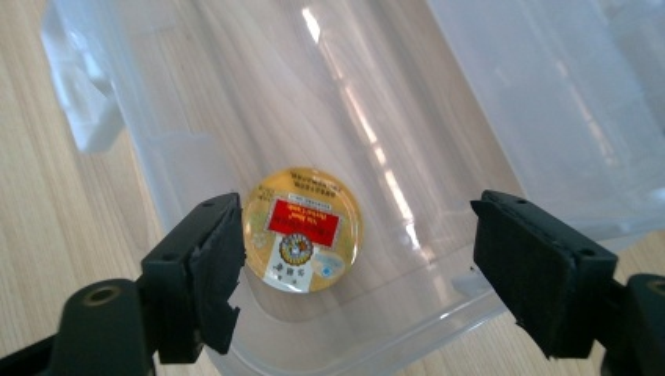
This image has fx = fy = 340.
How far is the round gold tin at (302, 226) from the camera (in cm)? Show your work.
Physical size ~ 6.8 cm
Edges: (302, 168), (302, 292)
Size in pixels = 292 - 168 = 124 px
Distance from the camera = focal length * physical size / size in pixels = 340 * 6.8 / 124 = 18.6 cm
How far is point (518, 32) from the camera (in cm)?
26.7
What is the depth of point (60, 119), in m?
0.208
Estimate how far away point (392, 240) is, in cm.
22.1
